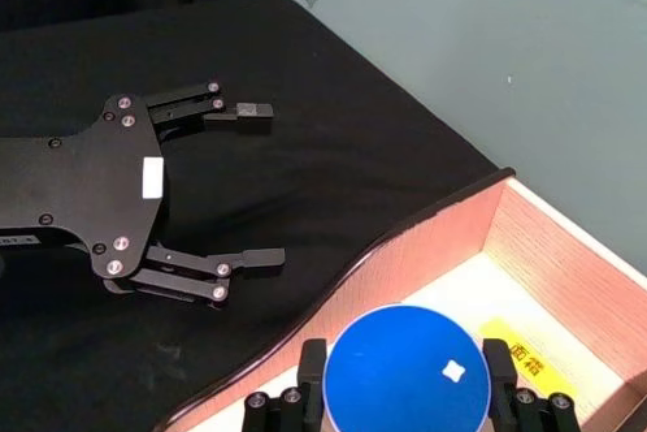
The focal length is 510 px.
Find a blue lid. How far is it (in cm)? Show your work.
Position in the image: (405, 385)
Endpoints: (324, 383), (490, 383)
Span in pixels = 490 - 324 = 166 px
True span ≈ 4.5 cm
Depth = focal length × true span / span in pixels = 510 × 4.5 / 166 = 13.8 cm
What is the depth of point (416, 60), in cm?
53.9
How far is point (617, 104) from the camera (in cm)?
36.6
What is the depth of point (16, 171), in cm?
21.1
